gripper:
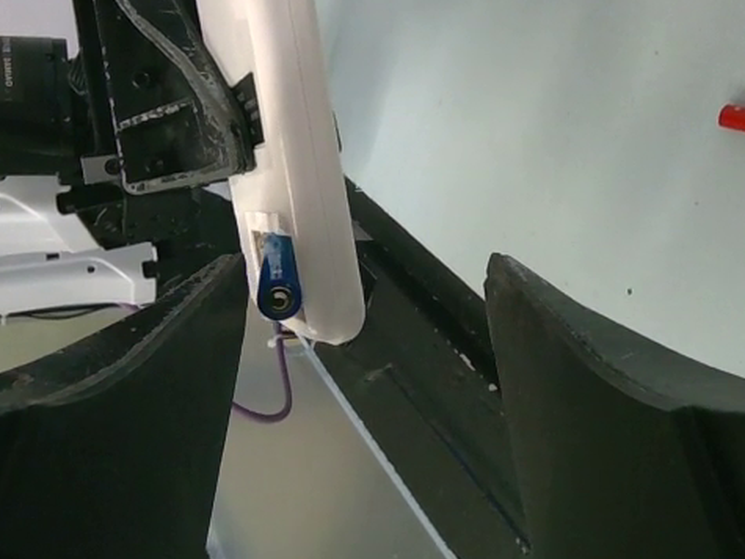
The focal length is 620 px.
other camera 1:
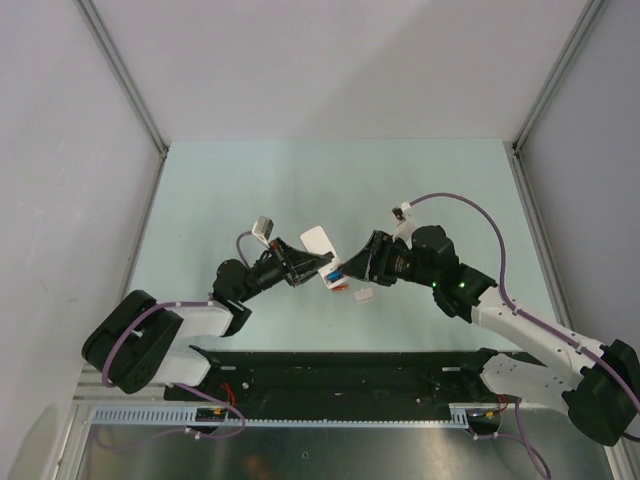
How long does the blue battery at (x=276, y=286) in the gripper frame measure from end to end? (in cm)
2.0 cm, roughly.
